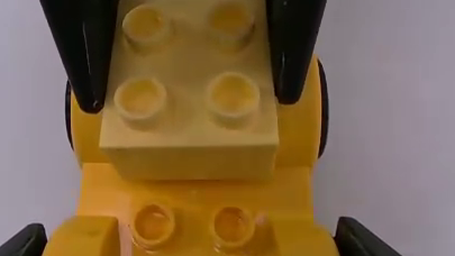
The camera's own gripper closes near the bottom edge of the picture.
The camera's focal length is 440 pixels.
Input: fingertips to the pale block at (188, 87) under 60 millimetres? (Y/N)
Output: Y
